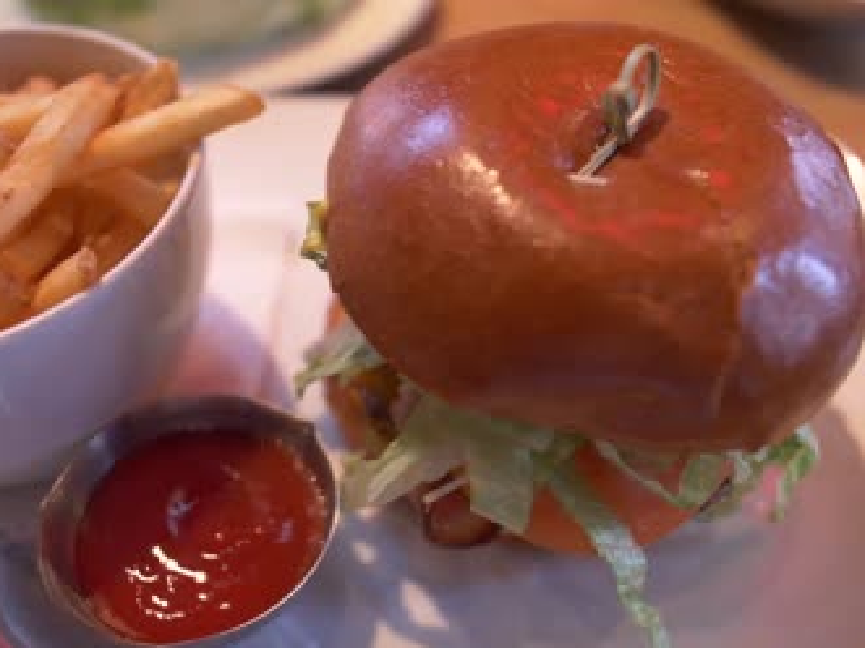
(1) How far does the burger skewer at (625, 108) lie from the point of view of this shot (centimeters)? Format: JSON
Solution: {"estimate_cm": 29.9}
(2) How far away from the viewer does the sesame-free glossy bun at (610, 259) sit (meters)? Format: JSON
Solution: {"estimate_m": 0.292}
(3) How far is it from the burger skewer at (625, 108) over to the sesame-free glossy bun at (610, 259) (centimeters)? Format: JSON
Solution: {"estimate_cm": 3.1}
